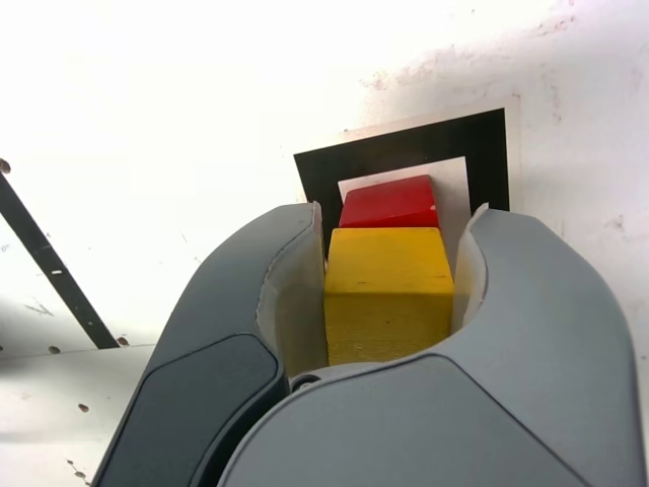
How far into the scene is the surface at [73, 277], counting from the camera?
25.9 cm
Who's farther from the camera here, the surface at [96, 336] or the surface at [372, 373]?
the surface at [96, 336]
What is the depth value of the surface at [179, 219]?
22.4 cm
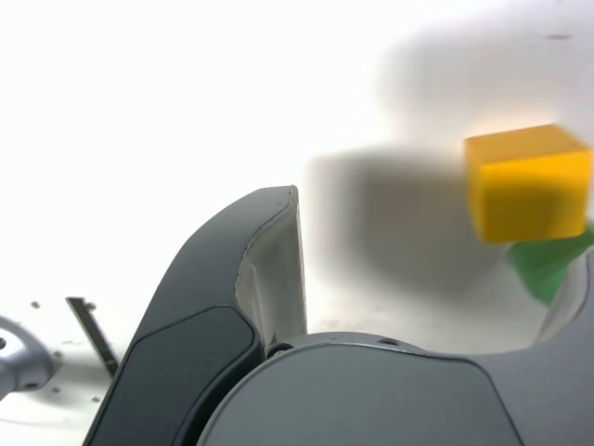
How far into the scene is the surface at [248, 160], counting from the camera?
21.7 cm
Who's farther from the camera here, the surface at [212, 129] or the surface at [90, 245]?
the surface at [90, 245]
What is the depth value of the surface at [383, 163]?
20.0 cm
